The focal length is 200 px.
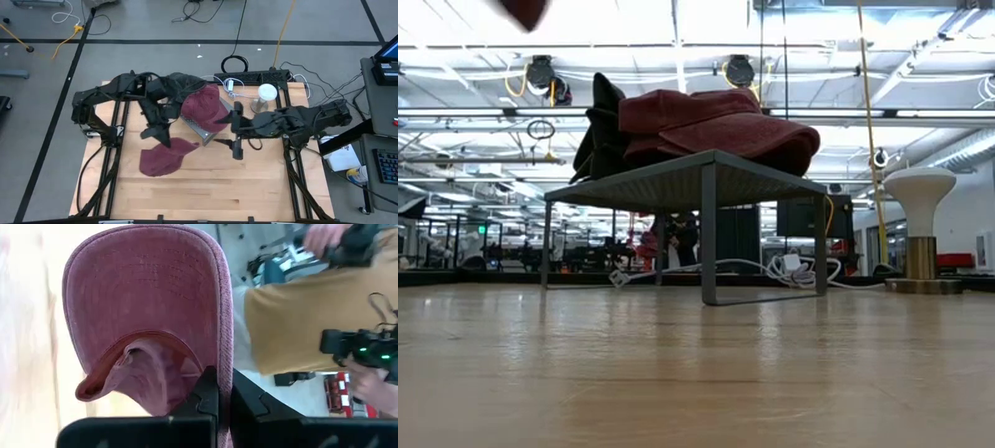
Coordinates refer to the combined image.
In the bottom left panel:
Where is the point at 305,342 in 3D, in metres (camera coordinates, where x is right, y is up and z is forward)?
(0.353, -0.015, 0.669)

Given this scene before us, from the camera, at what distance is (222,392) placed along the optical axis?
0.269ft

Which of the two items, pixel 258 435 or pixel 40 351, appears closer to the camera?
pixel 258 435

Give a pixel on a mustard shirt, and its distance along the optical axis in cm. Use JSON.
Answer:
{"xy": [292, 317], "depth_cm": 68.7}

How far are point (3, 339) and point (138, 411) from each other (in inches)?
10.99

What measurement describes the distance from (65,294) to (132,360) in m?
0.070

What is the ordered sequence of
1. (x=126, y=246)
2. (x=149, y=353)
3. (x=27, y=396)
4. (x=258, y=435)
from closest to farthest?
(x=258, y=435) → (x=126, y=246) → (x=149, y=353) → (x=27, y=396)

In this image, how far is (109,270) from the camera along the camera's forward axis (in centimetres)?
14.8

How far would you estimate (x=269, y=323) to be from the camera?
0.741m

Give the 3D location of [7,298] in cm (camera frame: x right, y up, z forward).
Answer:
(-31.4, 6.4, 32.4)

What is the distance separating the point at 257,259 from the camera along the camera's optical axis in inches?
117.03

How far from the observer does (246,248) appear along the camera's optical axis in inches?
119.44

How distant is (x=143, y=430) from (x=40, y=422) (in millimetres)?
410

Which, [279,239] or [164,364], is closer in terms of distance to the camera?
[164,364]

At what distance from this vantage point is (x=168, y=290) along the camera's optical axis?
0.150 meters

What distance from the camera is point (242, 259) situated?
2879 mm

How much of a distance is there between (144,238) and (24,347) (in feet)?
1.087

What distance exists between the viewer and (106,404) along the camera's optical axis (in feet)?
1.356
